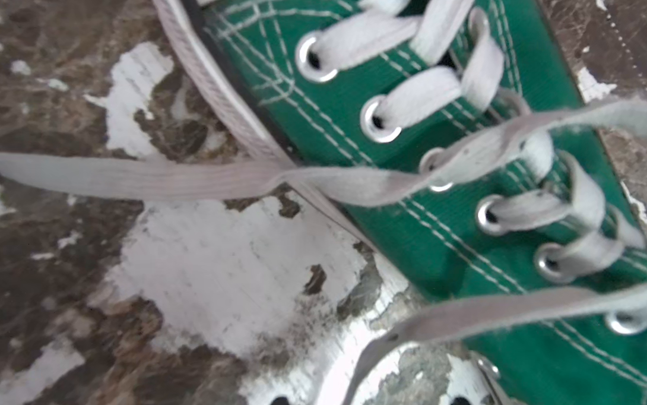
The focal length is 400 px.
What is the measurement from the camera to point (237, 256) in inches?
4.90

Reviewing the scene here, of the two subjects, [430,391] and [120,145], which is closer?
[120,145]

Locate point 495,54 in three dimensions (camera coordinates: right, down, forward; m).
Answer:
(0.040, -0.032, 0.087)

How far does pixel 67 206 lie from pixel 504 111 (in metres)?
0.115

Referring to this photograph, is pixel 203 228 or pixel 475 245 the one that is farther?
pixel 203 228

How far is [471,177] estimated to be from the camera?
0.084 metres

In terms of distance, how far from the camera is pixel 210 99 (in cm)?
10.2

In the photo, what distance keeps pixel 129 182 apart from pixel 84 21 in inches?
1.62

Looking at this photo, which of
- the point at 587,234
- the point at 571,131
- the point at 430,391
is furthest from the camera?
the point at 430,391

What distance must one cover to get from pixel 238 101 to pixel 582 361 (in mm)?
100

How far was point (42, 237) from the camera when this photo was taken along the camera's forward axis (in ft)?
0.380

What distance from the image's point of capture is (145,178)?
0.118 meters

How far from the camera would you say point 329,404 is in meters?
0.134

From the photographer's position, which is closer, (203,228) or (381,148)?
(381,148)

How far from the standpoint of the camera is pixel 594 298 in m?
0.076

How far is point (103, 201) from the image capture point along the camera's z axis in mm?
117

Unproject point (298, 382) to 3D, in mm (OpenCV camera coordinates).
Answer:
(-7, 54, 131)

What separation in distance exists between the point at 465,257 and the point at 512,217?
0.56 inches

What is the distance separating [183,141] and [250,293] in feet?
0.152

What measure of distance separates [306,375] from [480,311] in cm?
7.0

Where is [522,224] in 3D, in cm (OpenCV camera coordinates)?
(4.5, 0.5, 8.5)

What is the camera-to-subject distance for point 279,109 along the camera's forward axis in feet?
0.289

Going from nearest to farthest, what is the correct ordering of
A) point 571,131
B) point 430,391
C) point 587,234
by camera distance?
point 587,234 < point 571,131 < point 430,391
